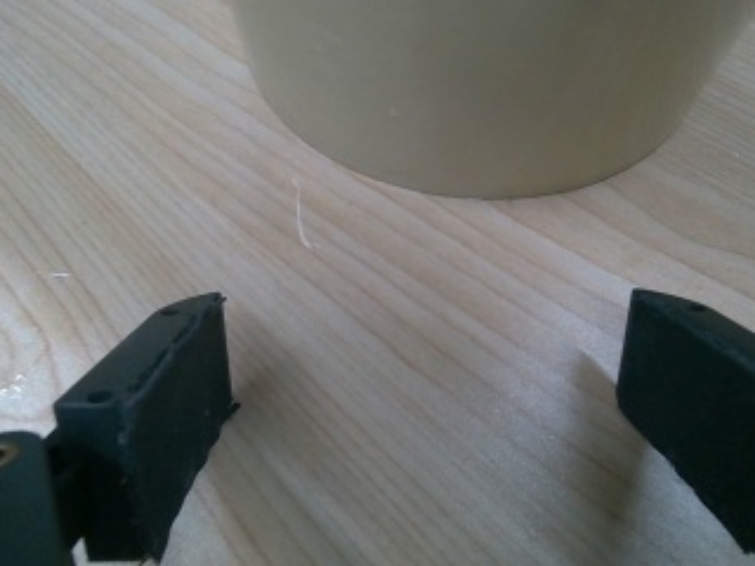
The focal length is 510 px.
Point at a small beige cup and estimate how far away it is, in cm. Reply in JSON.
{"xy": [491, 100], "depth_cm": 10.1}
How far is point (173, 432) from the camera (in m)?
0.066
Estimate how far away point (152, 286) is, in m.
0.114
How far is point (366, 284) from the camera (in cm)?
11.5
